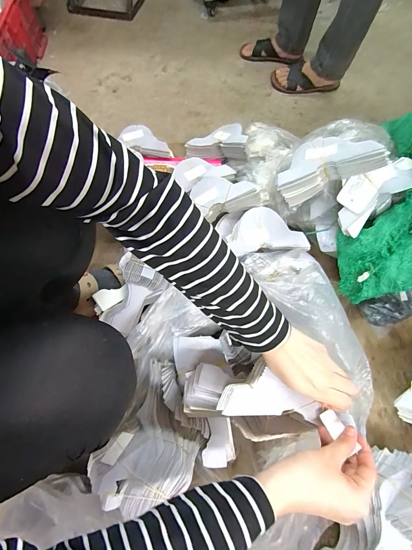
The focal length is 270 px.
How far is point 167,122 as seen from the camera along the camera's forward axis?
90.1 cm

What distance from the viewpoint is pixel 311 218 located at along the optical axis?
54.5cm

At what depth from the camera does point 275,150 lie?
63.2 centimetres

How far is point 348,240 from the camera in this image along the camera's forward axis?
1.654 ft

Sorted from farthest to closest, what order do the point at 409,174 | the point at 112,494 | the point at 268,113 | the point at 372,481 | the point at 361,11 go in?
the point at 268,113, the point at 361,11, the point at 409,174, the point at 112,494, the point at 372,481

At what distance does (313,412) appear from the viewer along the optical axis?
35.7cm

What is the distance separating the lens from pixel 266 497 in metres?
0.268

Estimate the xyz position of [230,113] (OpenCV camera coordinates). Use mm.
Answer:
(78, -524, 870)

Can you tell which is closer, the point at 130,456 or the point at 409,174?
the point at 130,456

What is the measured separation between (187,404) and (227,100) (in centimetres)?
96.7

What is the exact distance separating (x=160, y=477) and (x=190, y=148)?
68.3 cm

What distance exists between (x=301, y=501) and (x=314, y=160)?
0.480m

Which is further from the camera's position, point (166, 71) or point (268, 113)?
point (166, 71)

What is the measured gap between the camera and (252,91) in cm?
91.7

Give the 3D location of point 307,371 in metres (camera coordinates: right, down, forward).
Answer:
(0.126, 0.119, 0.339)

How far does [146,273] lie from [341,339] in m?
0.335

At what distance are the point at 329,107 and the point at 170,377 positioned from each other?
0.963m

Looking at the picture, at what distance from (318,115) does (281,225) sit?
0.598 meters

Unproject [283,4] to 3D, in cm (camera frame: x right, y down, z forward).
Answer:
(22.8, -79.6, 79.0)

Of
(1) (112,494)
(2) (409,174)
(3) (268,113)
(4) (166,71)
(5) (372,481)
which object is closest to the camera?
(5) (372,481)

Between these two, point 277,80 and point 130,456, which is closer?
point 130,456

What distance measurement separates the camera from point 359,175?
474 millimetres

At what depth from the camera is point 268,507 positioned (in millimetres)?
265
